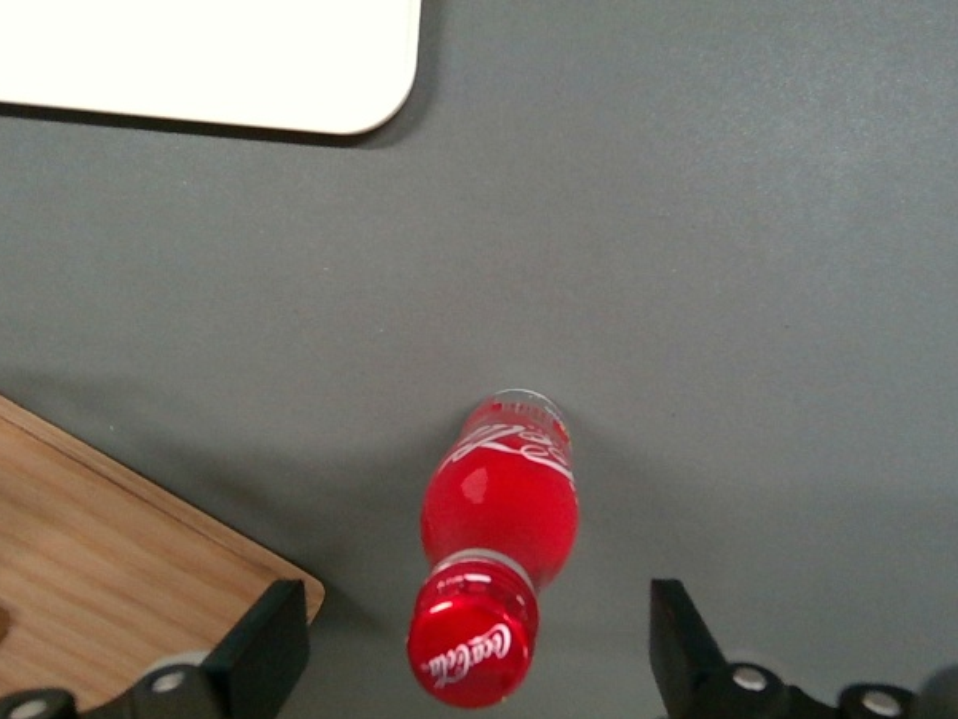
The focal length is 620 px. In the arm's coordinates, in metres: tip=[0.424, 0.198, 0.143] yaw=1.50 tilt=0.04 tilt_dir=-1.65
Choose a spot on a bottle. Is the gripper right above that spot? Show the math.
Bottle: at (499, 501)
Going straight down, the gripper lands at: (471, 594)
Offset right in the image ≈ 0.006 m
Offset up in the image ≈ 0.014 m
Image right, in the arm's axes = (cos(yaw), sin(yaw)) = (cos(1.50), sin(1.50)) = (0.071, 0.997)
Image up, in the arm's axes = (-sin(yaw), cos(yaw)) = (-0.997, 0.071)
Move = offset right * image right + offset up * image up = 0.006 * (0.071, 0.997) + 0.014 * (-0.997, 0.071) = (-0.014, 0.007) m
New position = tip + move = (0.424, 0.198) + (-0.014, 0.007) = (0.410, 0.205) m
Distance to move = sqrt((-0.014)^2 + 0.007^2) = 0.016 m
Lined up (within 0.02 m)? 0.016 < 0.02, so yes
